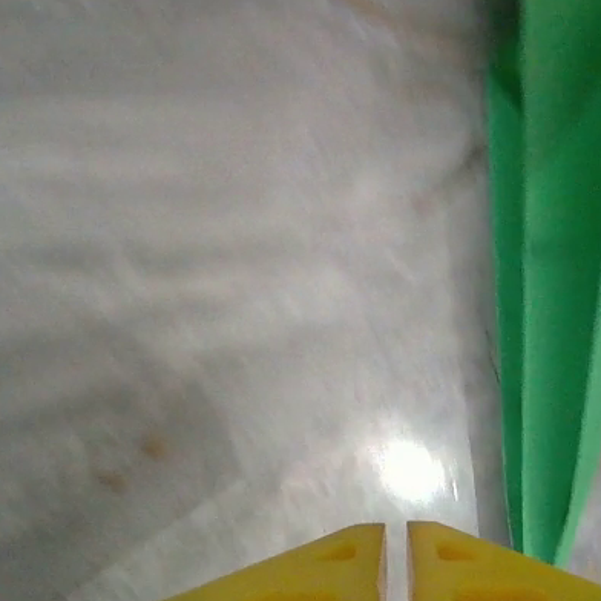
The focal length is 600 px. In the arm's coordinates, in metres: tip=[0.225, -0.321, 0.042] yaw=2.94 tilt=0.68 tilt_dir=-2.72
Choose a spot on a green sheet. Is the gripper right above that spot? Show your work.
Green sheet: at (591, 92)
Going straight down, the gripper lands at: (317, 503)
Gap right in the image ≈ 0.055 m
Gap up in the image ≈ 0.082 m
Image right, in the arm's axes = (cos(yaw), sin(yaw)) = (cos(2.94), sin(2.94)) = (-0.980, 0.200)
Image up, in the arm's axes = (-sin(yaw), cos(yaw)) = (-0.200, -0.980)
Move = gap right × image right + gap up × image up = 0.055 × (-0.980, 0.200) + 0.082 × (-0.200, -0.980) = (-0.070, -0.069) m
Target = tip + move = (0.225, -0.321) + (-0.070, -0.069) = (0.155, -0.390) m
Length of the move = √((-0.070)² + (-0.069)²) = 0.098 m
Lined up (within 0.02 m)? 0.098 ≥ 0.02, so no
